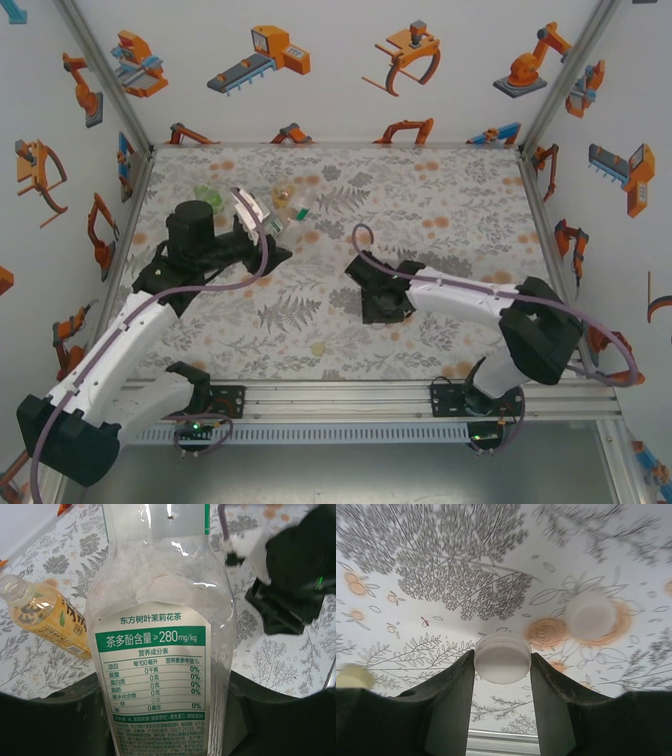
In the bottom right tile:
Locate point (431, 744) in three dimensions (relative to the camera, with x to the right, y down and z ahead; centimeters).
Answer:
(-2.4, 3.8, 6.7)

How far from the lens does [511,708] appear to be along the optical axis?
20.9 centimetres

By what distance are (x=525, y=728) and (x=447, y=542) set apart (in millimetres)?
198

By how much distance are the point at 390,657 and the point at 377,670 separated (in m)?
0.025

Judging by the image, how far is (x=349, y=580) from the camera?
0.144 metres

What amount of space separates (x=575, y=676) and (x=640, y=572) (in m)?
0.096

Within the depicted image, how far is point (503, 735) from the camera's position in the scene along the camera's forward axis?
0.782 feet

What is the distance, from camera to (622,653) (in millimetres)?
165

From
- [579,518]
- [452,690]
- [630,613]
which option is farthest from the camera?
[630,613]

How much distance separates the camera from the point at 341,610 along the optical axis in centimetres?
15.8

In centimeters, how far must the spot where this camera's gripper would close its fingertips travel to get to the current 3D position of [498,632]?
2.1

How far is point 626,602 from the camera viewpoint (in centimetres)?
14.1

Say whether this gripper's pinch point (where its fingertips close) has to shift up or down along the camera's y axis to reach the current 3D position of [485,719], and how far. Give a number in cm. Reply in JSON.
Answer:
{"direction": "down", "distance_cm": 7.8}

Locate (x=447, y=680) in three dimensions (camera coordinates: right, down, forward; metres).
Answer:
(-0.025, 0.023, 0.090)

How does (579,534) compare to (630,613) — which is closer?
(579,534)

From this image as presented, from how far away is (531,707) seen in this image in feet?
0.679

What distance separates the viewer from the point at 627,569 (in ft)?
0.424

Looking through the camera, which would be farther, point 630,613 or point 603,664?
point 603,664

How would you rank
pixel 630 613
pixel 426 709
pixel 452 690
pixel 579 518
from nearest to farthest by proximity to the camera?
pixel 426 709 < pixel 452 690 < pixel 579 518 < pixel 630 613

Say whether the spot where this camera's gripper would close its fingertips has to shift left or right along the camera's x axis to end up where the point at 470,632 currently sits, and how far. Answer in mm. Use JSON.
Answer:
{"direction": "left", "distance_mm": 26}

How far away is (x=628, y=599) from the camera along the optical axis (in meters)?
0.140

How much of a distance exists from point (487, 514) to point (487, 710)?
0.584 feet

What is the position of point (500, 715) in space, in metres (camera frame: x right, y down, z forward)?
(-0.005, 0.091, 0.217)

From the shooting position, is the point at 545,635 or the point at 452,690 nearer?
the point at 452,690

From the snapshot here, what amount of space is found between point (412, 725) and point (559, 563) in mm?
117

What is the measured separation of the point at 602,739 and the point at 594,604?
11.2 cm

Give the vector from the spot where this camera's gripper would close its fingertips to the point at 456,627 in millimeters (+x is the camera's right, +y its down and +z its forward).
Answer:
(-36, -21, 11)
